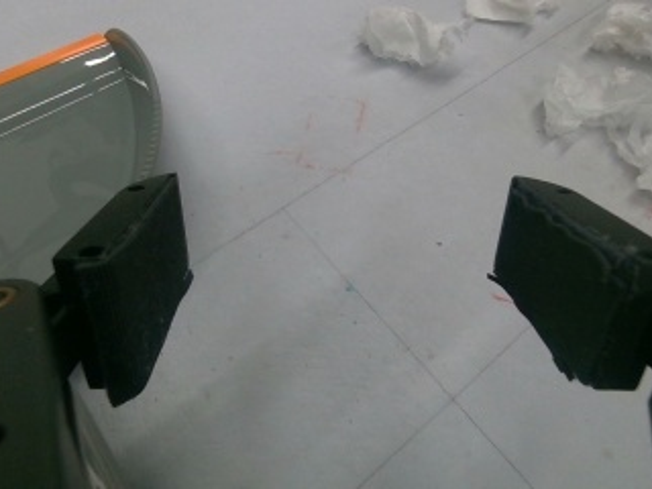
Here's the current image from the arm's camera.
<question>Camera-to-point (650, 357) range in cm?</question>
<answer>7.4 centimeters</answer>
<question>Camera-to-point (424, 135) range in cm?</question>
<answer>19.5 centimeters</answer>
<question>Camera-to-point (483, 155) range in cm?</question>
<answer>19.0 centimeters</answer>
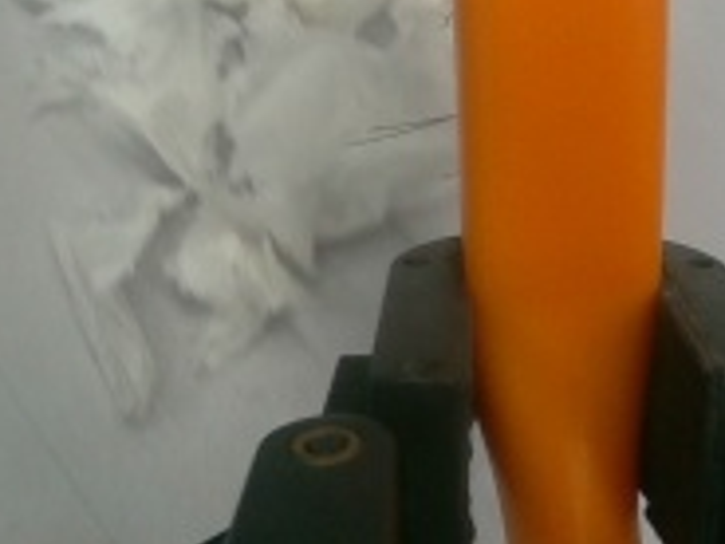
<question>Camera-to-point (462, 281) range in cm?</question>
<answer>9.7 centimeters</answer>
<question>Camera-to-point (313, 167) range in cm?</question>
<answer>21.2 centimeters</answer>
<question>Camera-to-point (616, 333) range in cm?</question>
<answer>8.9 centimeters</answer>
